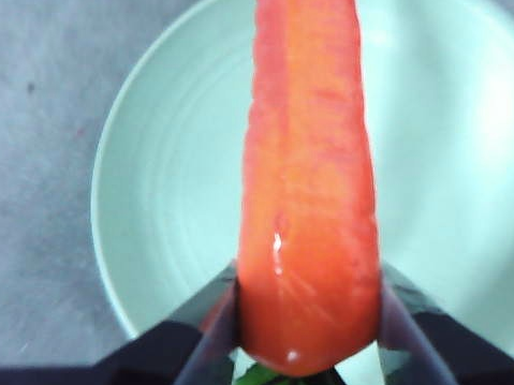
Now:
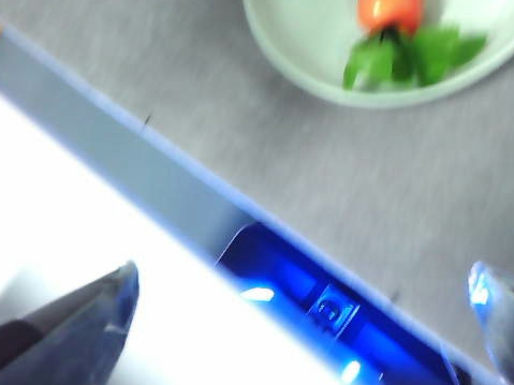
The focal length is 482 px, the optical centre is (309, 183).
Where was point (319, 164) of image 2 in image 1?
out of view
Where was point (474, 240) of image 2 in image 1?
out of view
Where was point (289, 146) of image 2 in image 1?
out of view
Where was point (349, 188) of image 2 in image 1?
out of view
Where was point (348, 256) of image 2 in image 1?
out of view
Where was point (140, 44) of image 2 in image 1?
out of view
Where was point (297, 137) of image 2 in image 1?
out of view
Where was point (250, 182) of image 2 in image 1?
out of view
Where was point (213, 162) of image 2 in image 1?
out of view
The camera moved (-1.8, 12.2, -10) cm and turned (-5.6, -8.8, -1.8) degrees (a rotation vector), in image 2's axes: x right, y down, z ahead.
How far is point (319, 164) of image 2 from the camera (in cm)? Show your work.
Match in image 1: out of view, so can't triangulate
Depth by eye ≈ 31.8 cm
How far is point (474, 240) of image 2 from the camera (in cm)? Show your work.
Match in image 1: out of view, so can't triangulate
Depth by eye ≈ 28.2 cm
